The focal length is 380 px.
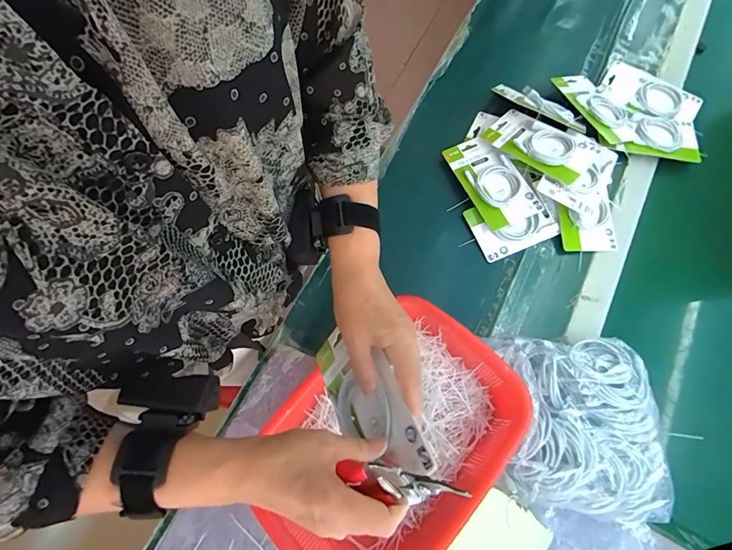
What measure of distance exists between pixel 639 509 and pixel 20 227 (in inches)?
27.24

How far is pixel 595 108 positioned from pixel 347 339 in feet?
2.234

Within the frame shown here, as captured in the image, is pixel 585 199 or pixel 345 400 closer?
pixel 345 400

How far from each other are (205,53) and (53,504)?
28.7 cm

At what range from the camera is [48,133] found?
0.162 m

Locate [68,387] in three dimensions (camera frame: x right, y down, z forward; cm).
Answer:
(-20.7, 7.8, 26.6)

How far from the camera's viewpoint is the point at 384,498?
0.289 metres

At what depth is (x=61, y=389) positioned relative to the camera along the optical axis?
0.262 metres

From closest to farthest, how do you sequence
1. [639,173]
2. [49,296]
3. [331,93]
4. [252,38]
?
[49,296], [252,38], [331,93], [639,173]

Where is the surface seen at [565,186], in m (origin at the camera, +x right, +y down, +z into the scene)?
(0.326, -0.145, 0.627)

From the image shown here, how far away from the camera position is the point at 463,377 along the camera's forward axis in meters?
0.551

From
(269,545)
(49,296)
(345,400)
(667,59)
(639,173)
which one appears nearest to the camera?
(49,296)

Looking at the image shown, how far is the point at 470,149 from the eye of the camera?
701mm

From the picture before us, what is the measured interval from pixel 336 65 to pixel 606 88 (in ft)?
2.274

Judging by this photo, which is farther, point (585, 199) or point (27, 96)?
point (585, 199)

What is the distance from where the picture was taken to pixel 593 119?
2.261 ft

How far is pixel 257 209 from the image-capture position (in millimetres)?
276

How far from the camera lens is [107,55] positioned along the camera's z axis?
15.8 cm

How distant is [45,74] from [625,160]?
2.687ft

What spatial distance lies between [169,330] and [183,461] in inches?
3.62

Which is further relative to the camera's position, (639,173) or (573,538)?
(639,173)

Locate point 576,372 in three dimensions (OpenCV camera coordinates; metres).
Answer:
(0.289, 0.134, 0.525)

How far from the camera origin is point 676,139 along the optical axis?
702 mm
